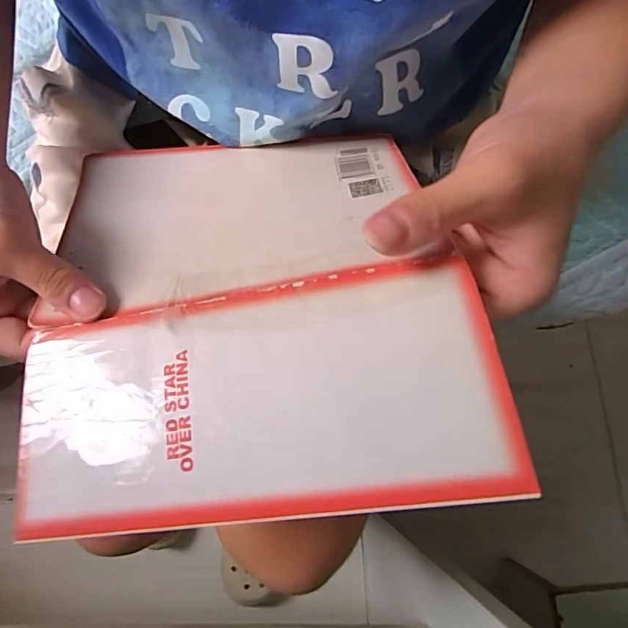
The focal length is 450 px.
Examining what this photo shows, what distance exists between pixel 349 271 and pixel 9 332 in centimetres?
17.5

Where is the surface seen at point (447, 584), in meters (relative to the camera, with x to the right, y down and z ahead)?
(0.124, 0.260, 0.467)

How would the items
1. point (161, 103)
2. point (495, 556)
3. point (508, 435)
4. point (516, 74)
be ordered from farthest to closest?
point (495, 556), point (161, 103), point (516, 74), point (508, 435)

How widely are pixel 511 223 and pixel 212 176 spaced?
0.178m

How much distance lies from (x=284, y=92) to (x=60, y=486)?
23.6 centimetres

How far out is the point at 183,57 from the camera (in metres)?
0.251

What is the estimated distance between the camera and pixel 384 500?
0.570 feet

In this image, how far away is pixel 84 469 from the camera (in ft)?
0.617

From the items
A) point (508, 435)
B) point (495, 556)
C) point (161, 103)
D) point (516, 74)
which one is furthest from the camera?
point (495, 556)

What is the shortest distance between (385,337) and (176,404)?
94 millimetres

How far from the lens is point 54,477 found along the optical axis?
0.188 metres

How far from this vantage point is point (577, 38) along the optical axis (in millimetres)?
220

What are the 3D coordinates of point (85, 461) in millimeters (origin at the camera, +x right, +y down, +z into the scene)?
(-102, 65, 189)

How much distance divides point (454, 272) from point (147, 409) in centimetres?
14.5

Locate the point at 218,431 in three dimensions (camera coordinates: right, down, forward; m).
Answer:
(-0.042, 0.050, 0.189)

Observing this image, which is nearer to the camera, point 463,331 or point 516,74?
point 463,331

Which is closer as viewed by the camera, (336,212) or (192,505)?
(192,505)

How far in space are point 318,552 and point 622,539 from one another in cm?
97.6

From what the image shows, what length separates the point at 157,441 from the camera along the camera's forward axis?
0.189m

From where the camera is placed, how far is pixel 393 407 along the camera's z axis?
0.606 ft

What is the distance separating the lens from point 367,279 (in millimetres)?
204

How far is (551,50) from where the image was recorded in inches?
8.88

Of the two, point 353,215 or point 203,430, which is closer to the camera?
point 203,430
